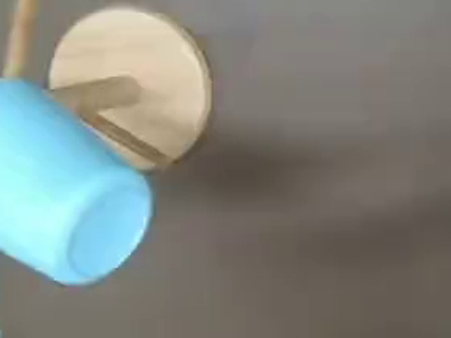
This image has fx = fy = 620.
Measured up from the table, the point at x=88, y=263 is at 33.0 cm.
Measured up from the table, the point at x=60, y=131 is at 31.0 cm.
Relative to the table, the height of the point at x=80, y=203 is 33.6 cm.
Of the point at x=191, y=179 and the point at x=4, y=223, the point at x=4, y=223 is higher.
